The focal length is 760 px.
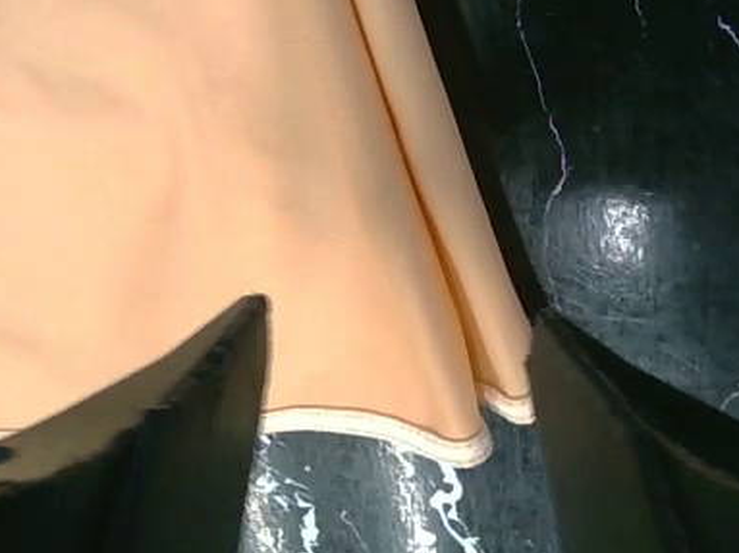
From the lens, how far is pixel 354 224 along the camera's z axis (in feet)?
0.612

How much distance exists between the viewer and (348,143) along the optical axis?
17.4 cm

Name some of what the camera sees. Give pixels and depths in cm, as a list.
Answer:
- napkin (64, 81): 18.9 cm

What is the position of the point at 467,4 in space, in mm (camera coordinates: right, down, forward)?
(21, -57, 155)

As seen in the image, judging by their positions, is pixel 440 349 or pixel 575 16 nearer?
pixel 575 16

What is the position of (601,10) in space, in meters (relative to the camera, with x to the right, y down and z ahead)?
(0.047, -0.054, 0.148)

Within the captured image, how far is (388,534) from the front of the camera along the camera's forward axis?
0.249 m

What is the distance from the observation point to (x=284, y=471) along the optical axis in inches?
9.72

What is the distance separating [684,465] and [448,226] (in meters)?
0.100

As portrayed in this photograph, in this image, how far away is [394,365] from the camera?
0.203 m

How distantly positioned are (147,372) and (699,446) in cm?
7.2

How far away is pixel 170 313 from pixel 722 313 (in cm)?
14.7

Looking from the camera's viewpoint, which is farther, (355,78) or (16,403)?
(16,403)

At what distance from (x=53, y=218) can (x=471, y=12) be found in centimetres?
13.1

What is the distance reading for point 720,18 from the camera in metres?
0.142

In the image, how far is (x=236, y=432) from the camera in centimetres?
12.6

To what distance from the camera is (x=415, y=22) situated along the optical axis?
155 millimetres

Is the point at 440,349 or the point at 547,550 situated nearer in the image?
the point at 440,349
